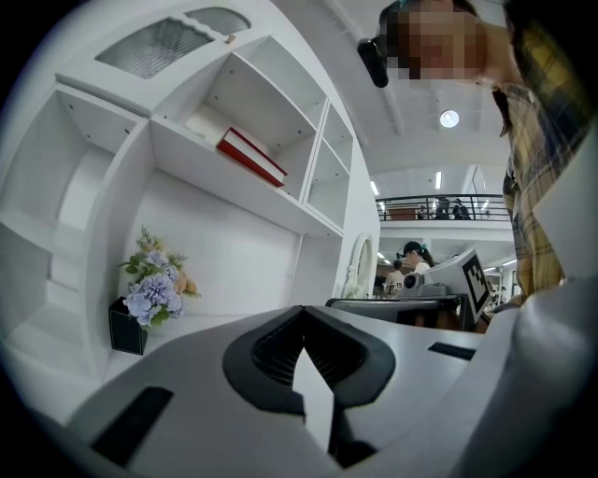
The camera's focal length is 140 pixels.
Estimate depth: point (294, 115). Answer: 392 mm or so.
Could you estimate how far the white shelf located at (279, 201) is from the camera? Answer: Estimated at 388 mm.
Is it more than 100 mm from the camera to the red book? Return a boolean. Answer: True
